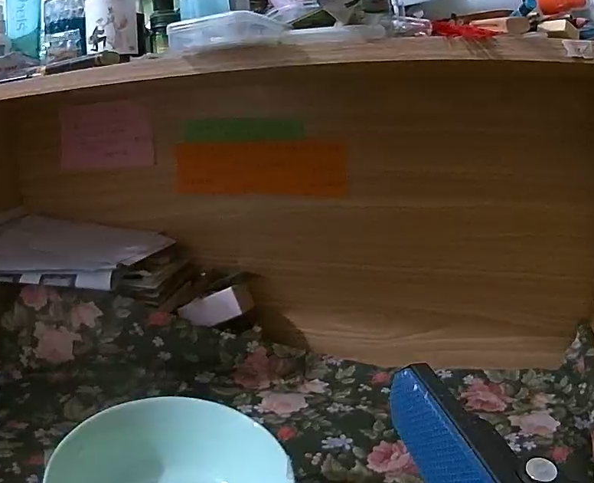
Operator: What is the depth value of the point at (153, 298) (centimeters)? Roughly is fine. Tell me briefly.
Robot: In this image, the depth of the point at (153, 298) is roughly 49 cm.
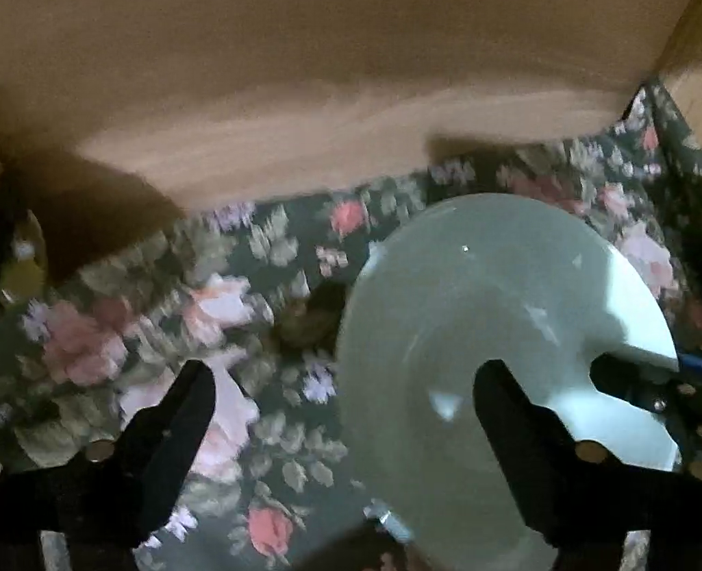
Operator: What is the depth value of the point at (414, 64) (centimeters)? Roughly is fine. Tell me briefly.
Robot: In this image, the depth of the point at (414, 64) is roughly 18 cm.
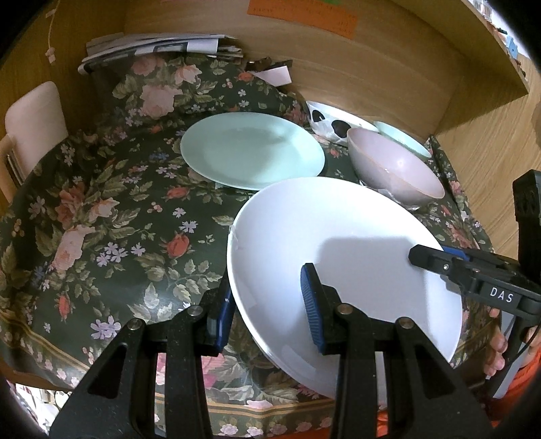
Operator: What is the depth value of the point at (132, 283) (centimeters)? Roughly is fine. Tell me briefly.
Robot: In this image, the depth of the point at (132, 283) is roughly 12 cm.
